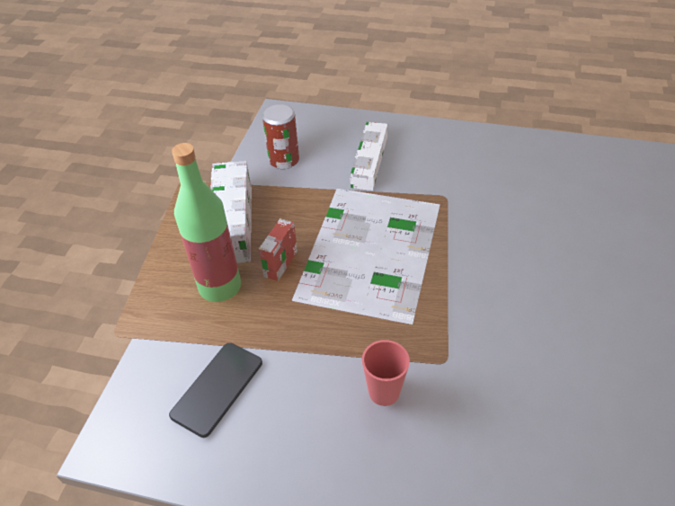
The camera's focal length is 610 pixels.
Question: If you measured from the camera, would point (179, 93) or the box at (278, 250) be closer? Answer in a sentence.
Answer: Of the two, point (179, 93) and the box at (278, 250), the one nearest the camera is the box at (278, 250).

Question: Depth-wise, which is further back, the bottle at (204, 231) or point (63, 110)? Answer in a sentence.
Answer: In terms of distance to the camera, between the bottle at (204, 231) and point (63, 110) the larger belongs to point (63, 110).

Question: distance the can at (280, 136) and the box at (278, 250)
Use centimetres. Answer in a sentence.
Answer: Measured point to point, the can at (280, 136) and the box at (278, 250) are 29.2 centimetres apart.

Question: Answer this for the image: the can at (280, 136) closer to the camera than point (661, 109)?
Answer: Yes.

Question: Check whether the distance from the camera to point (236, 494) is below 54 centimetres.
Answer: No.

Question: Could you tell me how far apart point (282, 454) and the bottle at (204, 231) really are in centimetres? Answer in a sentence.
Answer: The estimated distance from the bottle at (204, 231) to point (282, 454) is 34.8 centimetres.

Question: Depth to point (109, 418), please. Use centimetres. Answer in a sentence.
Answer: By my estimate, point (109, 418) is 91.8 centimetres from the camera.

Question: Is the camera closer to point (282, 454) than to point (49, 208)?
Answer: Yes.

